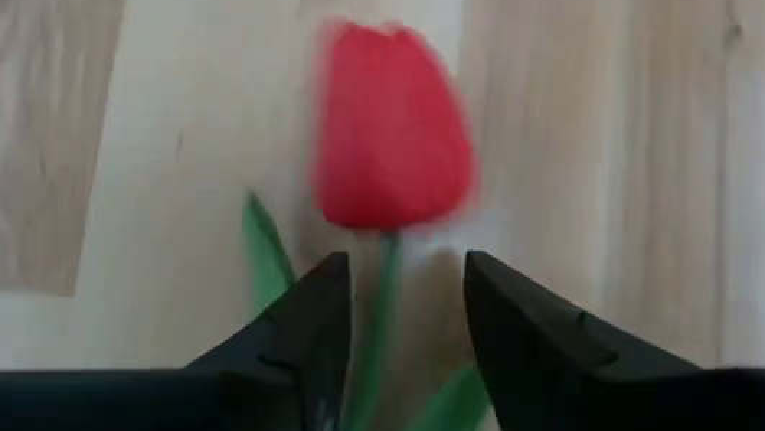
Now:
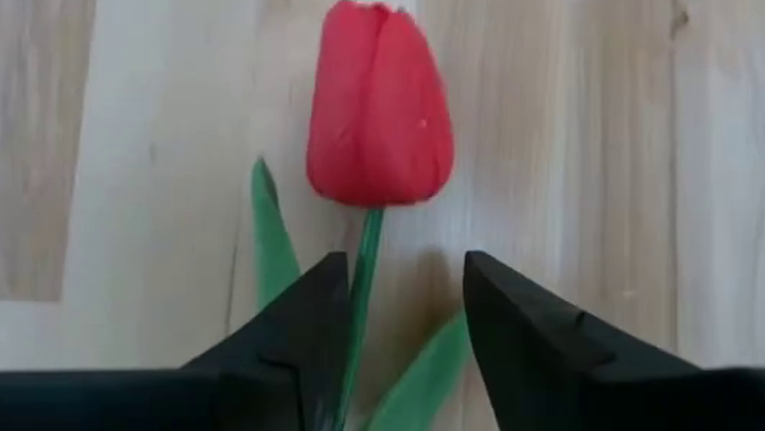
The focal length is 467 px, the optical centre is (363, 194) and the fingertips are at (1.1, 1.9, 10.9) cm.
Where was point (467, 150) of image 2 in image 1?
[505, 162]
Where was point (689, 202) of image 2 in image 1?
[737, 217]
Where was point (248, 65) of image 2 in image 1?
[285, 57]
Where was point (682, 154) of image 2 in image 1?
[730, 165]
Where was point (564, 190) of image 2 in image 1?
[607, 204]
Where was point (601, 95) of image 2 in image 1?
[649, 106]
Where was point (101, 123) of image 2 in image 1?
[127, 108]
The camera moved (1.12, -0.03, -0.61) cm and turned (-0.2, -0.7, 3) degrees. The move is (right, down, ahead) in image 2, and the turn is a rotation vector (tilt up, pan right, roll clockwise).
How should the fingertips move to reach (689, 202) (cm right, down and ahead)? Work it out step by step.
Same point in image 1: (737, 217)
Lens distortion: small
Without the rotation = (737, 217) rotated by (0.2, 0.7, -3) degrees = (747, 196)
Disparity in x = 747 - 689 = 58 px
Pixels from centre = 747 - 363 = 384 px
Depth = (focal length × move right - pixels from centre × move ahead) / disparity = (467 × 1.12 - 384 × (-0.61)) / 58 = (523.04 - (-234.24)) / 58 = 757.28 / 58 = 13.1 cm
Right of the camera ≈ 9.3 cm
Down from the camera ≈ 0.2 cm
From the fingertips = (right, down, depth) - fingertips = (9.3, 0.2, 13.1) - (1.1, 1.9, 10.9) = (8.2, -1.7, 2.2) cm
Would the fingertips close on that exact spot? no
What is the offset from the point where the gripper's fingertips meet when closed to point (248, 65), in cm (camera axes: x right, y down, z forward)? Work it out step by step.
Same point in image 1: (285, 57)
Lens distortion: small
Without the rotation = (285, 57) rotated by (0.2, 0.7, -3) degrees = (284, 60)
Disparity in x = 284 - 248 = 36 px
Pixels from centre = 284 - 363 = -79 px
Depth = (focal length × move right - pixels from centre × move ahead) / disparity = (467 × 1.12 - (-79) × (-0.61)) / 36 = (523.04 - 48.19) / 36 = 474.85 / 36 = 13.2 cm
Right of the camera = (x - centre x) × depth / focal length = (248 - 363) × 13.2 / 467 = -3.3 cm
Down from the camera = (y - centre y) × depth / focal length = (65 - 194) × 13.2 / 467 = -3.6 cm
From the fingertips = (right, down, depth) - fingertips = (-3.3, -3.6, 13.2) - (1.1, 1.9, 10.9) = (-4.4, -5.5, 2.3) cm
Would the fingertips close on that exact spot? no
